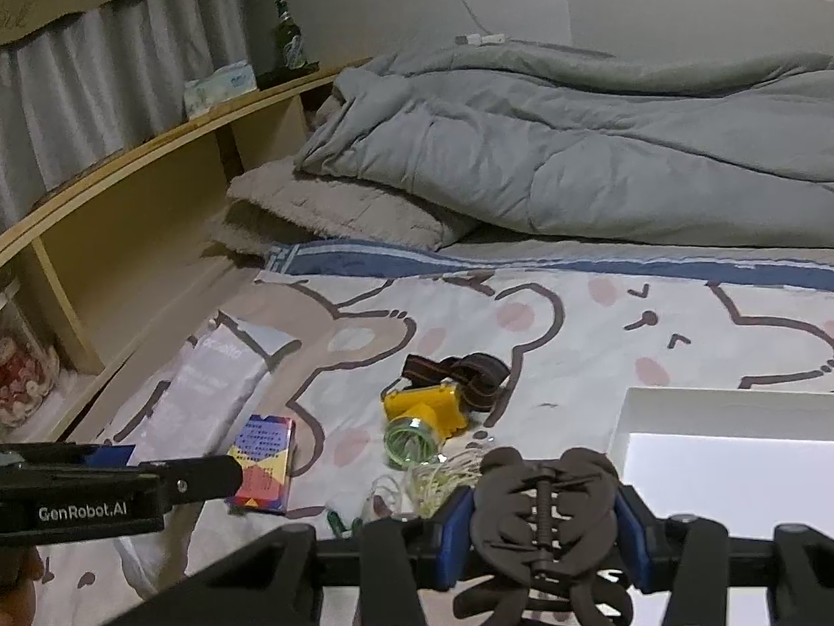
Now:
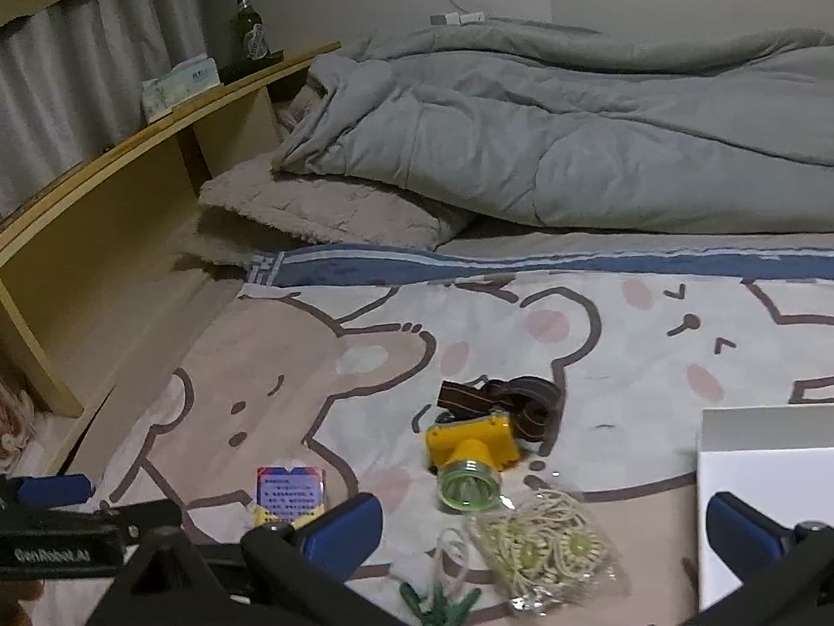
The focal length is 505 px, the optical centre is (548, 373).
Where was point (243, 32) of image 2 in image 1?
[282, 43]
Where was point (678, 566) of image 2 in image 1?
hidden
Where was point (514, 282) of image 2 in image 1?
[493, 278]
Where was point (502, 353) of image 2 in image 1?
[472, 339]
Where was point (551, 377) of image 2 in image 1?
[508, 359]
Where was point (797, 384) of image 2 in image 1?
[745, 380]
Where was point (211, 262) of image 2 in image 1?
[235, 251]
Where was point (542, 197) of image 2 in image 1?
[535, 206]
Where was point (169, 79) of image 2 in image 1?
[210, 81]
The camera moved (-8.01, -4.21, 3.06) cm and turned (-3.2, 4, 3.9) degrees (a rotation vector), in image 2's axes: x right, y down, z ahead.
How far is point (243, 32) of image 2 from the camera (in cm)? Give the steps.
Same point in image 1: (282, 43)
Lens distortion: too large to triangulate
Depth ≈ 88.4 cm
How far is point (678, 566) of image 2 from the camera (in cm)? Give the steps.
Same point in image 1: hidden, so can't triangulate
Depth ≈ 32.9 cm
